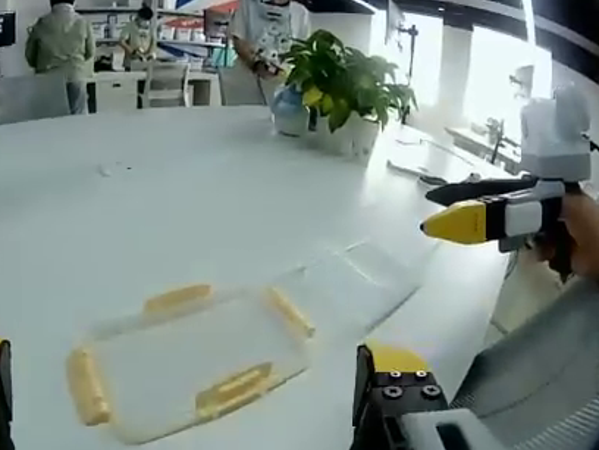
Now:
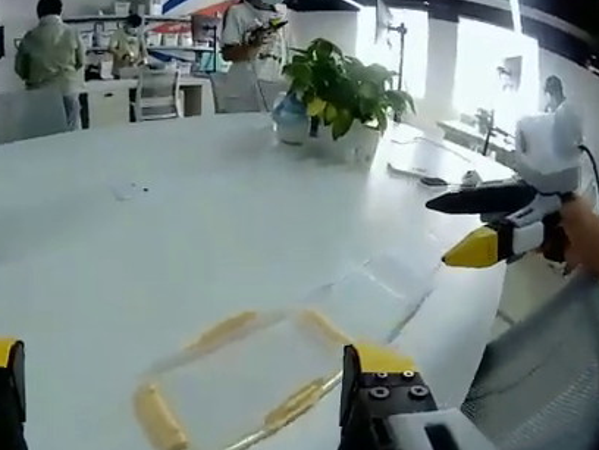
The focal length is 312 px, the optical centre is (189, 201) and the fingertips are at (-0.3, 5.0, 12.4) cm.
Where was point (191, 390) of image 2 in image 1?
[126, 360]
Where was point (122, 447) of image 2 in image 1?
[51, 413]
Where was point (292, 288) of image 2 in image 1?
[263, 270]
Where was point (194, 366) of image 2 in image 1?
[135, 336]
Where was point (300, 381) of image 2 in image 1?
[244, 365]
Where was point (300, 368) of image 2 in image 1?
[247, 351]
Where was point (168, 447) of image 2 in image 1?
[90, 418]
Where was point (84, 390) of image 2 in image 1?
[23, 349]
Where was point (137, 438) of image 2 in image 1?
[65, 405]
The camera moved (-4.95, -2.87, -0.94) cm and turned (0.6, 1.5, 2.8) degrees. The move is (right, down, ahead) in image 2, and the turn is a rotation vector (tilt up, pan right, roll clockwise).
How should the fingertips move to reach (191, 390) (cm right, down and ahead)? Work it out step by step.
Same point in image 1: (126, 360)
Lens distortion: too large to triangulate
Estimated depth: about 23.0 cm
Right of the camera: about 0.2 cm
Down from the camera: about 16.1 cm
From the fingertips = (right, down, depth) - fingertips = (0.2, 16.1, 23.0) - (-0.3, 5.0, 12.4) = (0.5, 11.1, 10.6) cm
If I closed now, would that point be between the fingertips? no
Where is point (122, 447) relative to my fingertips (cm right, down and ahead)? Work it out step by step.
Same point in image 1: (51, 413)
Lens distortion: too large to triangulate
Estimated depth: about 17.7 cm
Right of the camera: about -5.0 cm
Down from the camera: about 18.6 cm
From the fingertips = (right, down, depth) - fingertips = (-5.0, 18.6, 17.7) - (-0.3, 5.0, 12.4) = (-4.7, 13.6, 5.3) cm
If I closed now, would that point be between the fingertips? no
